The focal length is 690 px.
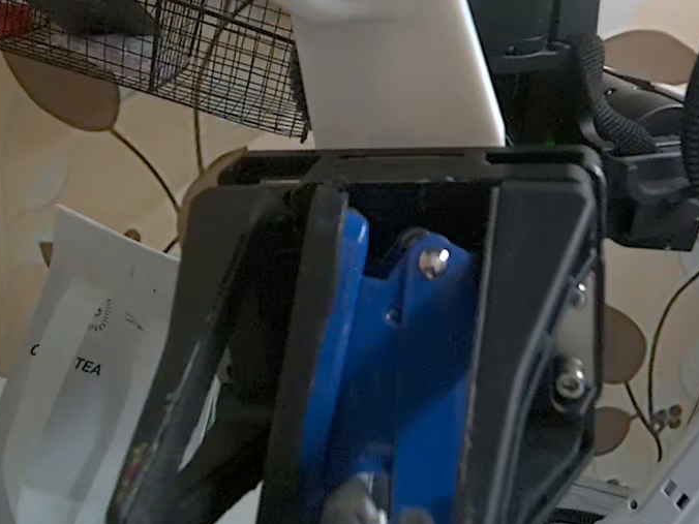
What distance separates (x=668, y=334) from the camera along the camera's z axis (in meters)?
0.754

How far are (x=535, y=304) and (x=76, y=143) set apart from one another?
0.625m

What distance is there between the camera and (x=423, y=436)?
132 mm

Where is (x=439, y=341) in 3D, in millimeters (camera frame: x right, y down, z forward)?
(19, 14, 144)

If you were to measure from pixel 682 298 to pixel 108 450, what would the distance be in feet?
1.937

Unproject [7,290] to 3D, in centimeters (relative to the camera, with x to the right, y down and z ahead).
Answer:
(-34.8, 2.2, 73.7)

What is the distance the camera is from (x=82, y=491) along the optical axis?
42.1 cm

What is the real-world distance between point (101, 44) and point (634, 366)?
2.031 feet

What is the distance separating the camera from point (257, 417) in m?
0.157

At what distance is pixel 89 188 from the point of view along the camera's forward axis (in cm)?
69.7

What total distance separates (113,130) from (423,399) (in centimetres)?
60.9

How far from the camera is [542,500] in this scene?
0.509ft

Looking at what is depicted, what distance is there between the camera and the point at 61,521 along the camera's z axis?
0.418 meters

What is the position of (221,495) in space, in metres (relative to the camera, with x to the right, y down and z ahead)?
(-0.026, 0.044, 0.154)

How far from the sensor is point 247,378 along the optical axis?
16.0 cm

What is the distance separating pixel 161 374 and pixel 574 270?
0.302 ft

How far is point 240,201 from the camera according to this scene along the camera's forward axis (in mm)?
172

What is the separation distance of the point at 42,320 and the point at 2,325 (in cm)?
36.5
